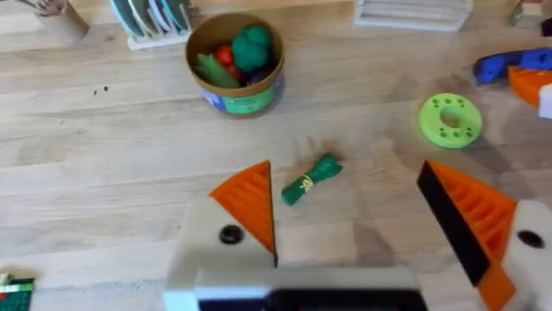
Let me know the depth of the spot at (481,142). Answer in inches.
19 inches.
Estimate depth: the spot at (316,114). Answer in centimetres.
51 centimetres.
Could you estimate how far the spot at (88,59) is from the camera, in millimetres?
564 millimetres.
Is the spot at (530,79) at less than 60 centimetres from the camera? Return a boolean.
True
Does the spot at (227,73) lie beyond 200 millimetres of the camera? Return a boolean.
True
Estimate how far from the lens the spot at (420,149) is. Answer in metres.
0.48 metres.
